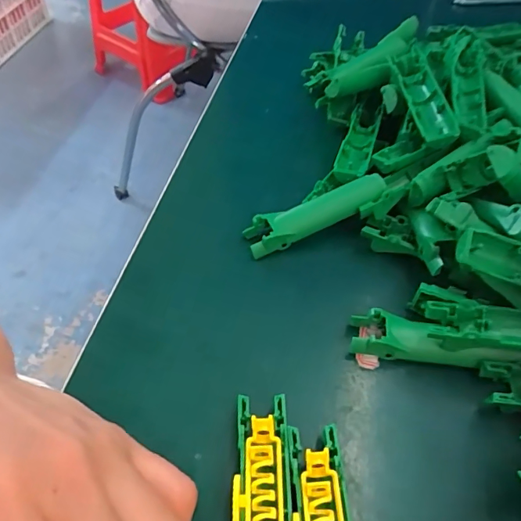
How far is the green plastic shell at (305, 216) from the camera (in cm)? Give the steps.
Endpoints: (245, 238), (386, 187)
Actual size ≈ 7.8 cm
Size in the image = √((386 - 245)² + (238 - 187)²) = 150 px
Focal length ≈ 460 px
Distance from the camera = focal length · actual size / size in the image = 460 · 7.8 / 150 = 23.9 cm
